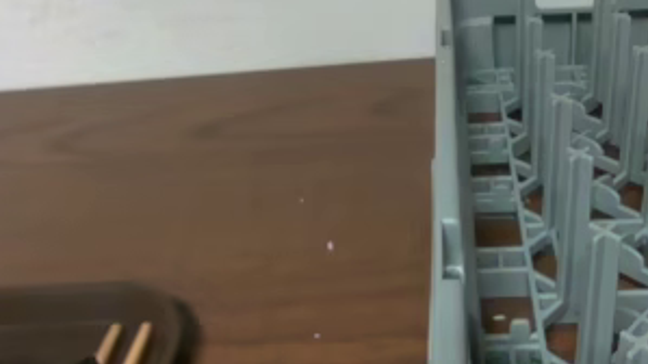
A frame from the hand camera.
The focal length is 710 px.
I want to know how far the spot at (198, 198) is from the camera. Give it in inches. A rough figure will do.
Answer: The spot at (198, 198) sits about 18 in away.
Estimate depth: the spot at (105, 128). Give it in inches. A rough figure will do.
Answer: I'd say 23 in.
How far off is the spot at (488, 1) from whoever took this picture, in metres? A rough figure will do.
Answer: It's about 0.51 m away.
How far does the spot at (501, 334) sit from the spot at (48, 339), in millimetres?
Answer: It's about 221 mm.
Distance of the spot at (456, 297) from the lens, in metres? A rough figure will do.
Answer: Estimated at 0.20 m.
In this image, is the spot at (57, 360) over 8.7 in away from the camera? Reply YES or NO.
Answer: YES.
